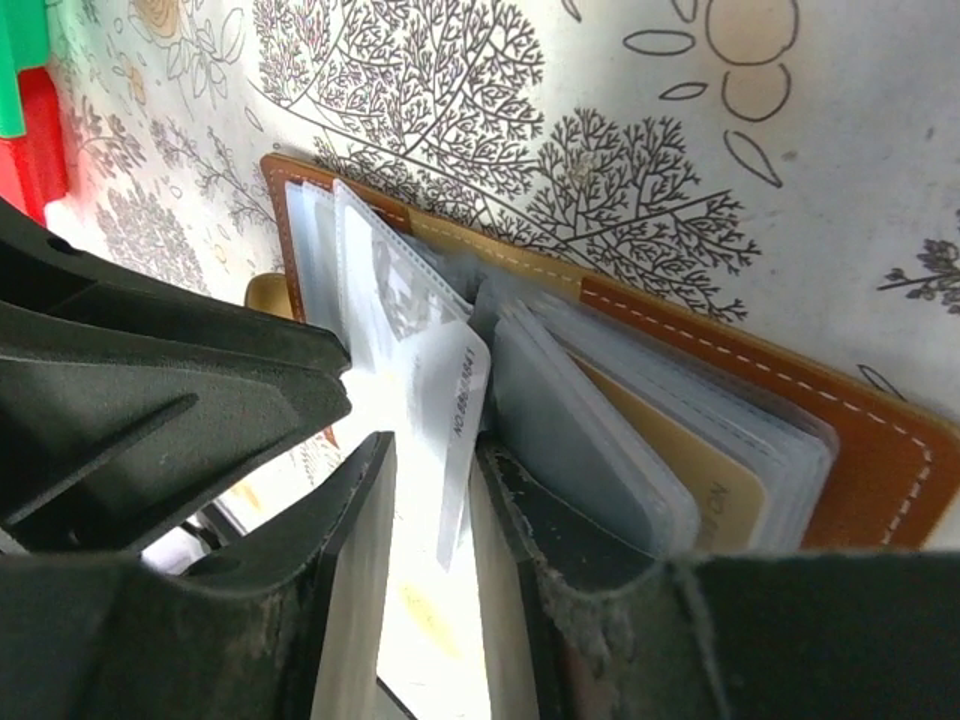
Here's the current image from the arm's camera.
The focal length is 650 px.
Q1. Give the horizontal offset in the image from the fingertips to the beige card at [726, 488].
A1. right by 42 mm

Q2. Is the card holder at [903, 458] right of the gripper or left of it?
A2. right

